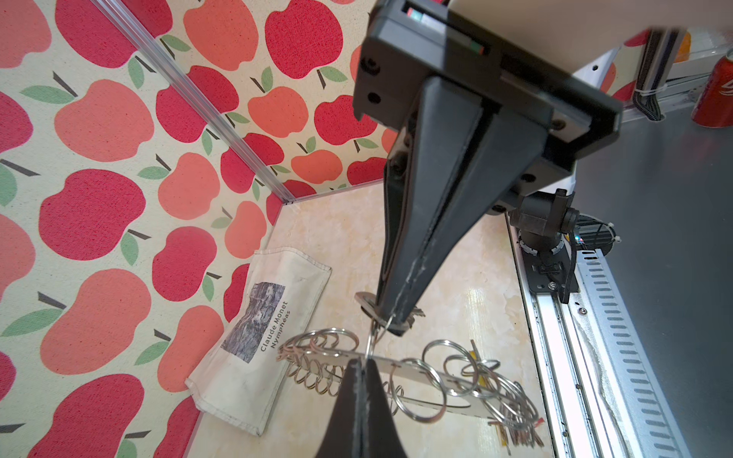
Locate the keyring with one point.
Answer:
[416, 370]

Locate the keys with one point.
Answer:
(367, 304)

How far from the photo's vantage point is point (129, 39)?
621 millimetres

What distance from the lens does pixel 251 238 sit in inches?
33.98

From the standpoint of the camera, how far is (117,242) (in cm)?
55.8

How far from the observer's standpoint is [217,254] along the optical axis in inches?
29.61

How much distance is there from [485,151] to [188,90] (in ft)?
2.854

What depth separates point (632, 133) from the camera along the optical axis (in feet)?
1.749

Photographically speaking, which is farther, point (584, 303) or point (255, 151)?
point (255, 151)

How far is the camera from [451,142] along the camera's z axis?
8.7 centimetres

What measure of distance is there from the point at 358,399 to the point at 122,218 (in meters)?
0.732

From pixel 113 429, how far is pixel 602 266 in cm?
95.3

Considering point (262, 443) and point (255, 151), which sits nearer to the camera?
point (262, 443)

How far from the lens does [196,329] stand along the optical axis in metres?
0.671

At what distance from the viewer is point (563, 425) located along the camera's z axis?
35.4 cm

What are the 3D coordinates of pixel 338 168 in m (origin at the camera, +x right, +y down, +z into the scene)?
(-0.077, -0.178, 0.867)

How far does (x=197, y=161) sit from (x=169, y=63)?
235mm

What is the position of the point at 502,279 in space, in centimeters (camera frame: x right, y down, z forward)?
(27.0, 9.8, 48.8)

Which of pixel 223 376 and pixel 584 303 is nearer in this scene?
pixel 584 303
